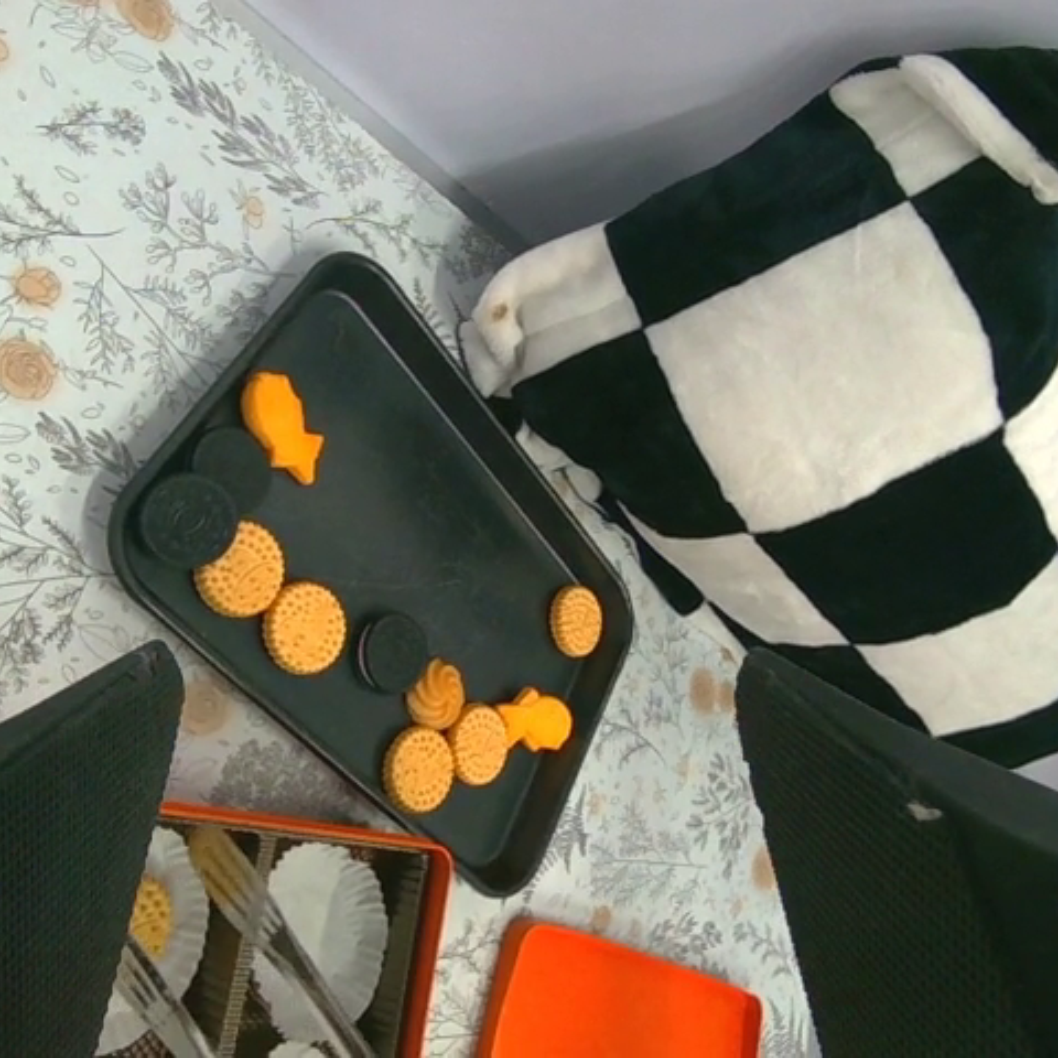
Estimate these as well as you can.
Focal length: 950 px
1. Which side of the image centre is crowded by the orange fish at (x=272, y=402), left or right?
left
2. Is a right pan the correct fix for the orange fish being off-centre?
no
